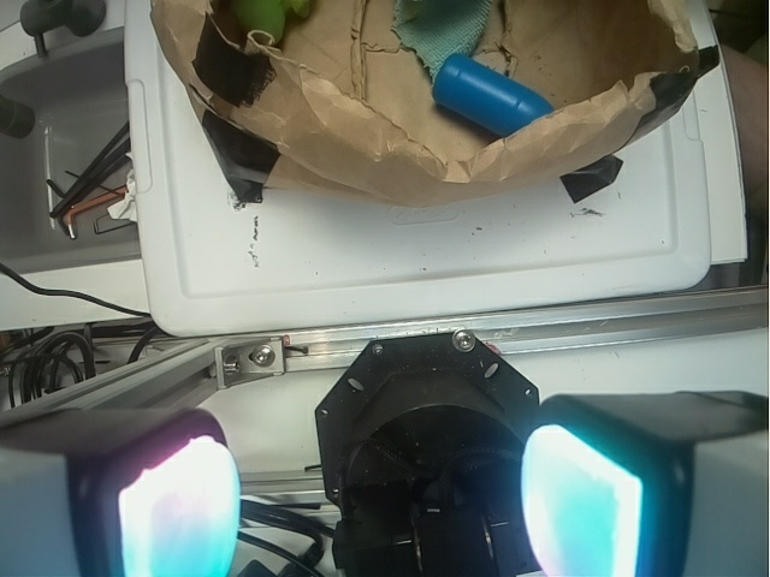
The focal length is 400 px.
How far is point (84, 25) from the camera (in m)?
0.299
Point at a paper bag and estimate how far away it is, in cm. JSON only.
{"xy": [584, 48], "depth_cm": 26.3}
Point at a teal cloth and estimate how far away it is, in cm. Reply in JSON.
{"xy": [439, 29], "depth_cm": 26.7}
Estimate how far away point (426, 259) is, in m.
0.288
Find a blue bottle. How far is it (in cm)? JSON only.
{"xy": [469, 89], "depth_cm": 25.3}
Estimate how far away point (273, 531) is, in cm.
29.5
